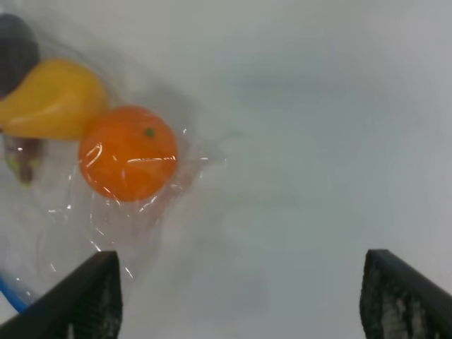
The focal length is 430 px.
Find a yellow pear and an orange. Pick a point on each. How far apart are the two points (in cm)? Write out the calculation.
Yellow pear: at (60, 95), depth ≈ 34.4 cm
Orange: at (128, 151), depth ≈ 32.2 cm
Offset in the image plane ≈ 7.4 cm
Depth offset = 34.4 − 32.2 = 2.2 cm
Distance = √(offset in the image plane² + depth offset²) = √(7.4² + 2.2²) = 7.7 cm
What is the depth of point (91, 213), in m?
0.37
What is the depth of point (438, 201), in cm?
35.0
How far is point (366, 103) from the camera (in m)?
0.39
